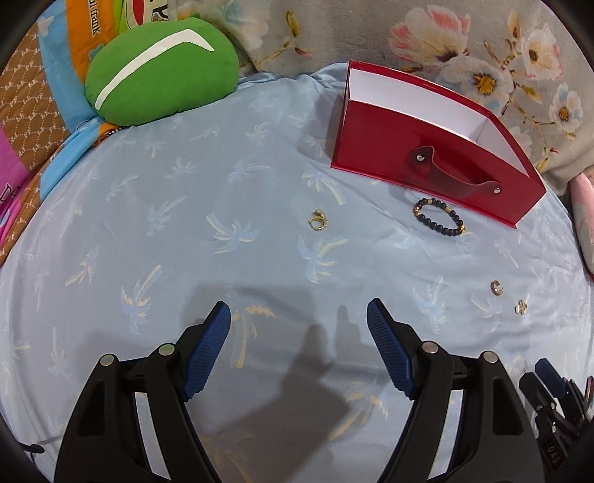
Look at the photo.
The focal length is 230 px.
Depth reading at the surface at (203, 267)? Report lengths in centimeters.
16.9 centimetres
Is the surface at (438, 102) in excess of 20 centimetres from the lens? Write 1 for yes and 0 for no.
1
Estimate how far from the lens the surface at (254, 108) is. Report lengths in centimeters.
33.9 centimetres
